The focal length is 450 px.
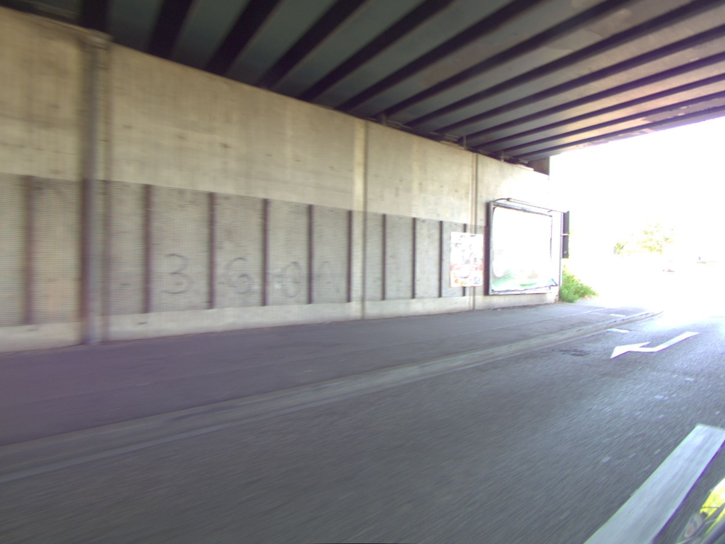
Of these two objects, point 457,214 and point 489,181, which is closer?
point 457,214

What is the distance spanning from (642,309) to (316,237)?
36.4 feet

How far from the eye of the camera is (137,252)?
7.21m

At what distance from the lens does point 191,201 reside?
7759 millimetres

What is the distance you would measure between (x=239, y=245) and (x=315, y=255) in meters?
1.72

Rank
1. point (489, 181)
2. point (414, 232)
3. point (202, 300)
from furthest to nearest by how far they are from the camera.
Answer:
point (489, 181), point (414, 232), point (202, 300)

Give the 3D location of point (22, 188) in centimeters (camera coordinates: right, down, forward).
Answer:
(-471, -111, 623)

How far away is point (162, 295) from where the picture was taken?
750 centimetres

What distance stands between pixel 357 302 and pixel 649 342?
5988 mm

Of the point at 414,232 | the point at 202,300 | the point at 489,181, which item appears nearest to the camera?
the point at 202,300

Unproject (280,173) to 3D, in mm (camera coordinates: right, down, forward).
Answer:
(-1618, -1868, 8891)

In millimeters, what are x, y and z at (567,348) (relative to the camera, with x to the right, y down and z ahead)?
(3838, 1369, 8429)

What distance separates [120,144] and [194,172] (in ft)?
3.87

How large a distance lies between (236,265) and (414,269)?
4.80 m

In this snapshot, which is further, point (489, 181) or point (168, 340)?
point (489, 181)

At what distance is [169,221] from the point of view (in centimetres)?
755

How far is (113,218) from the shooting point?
6985 mm

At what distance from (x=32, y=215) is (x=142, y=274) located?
1670 millimetres

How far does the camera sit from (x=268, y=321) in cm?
880

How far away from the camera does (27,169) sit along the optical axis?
626 cm

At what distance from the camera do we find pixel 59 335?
6540 millimetres

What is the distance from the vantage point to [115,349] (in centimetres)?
642
